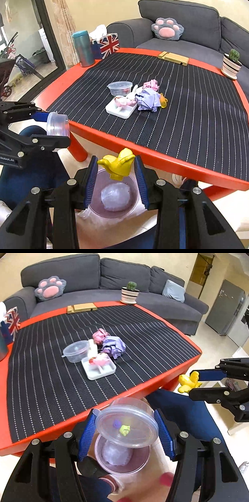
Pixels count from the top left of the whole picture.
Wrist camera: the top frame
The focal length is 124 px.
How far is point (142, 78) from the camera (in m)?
0.340
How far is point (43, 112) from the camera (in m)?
0.179
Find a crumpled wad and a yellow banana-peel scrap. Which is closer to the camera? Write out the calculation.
Crumpled wad: at (115, 197), depth ≈ 54.2 cm
Yellow banana-peel scrap: at (117, 164), depth ≈ 11.8 cm
Compare the depths: 11.8 < 54.2
Closer to the camera: yellow banana-peel scrap
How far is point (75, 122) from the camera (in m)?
0.274
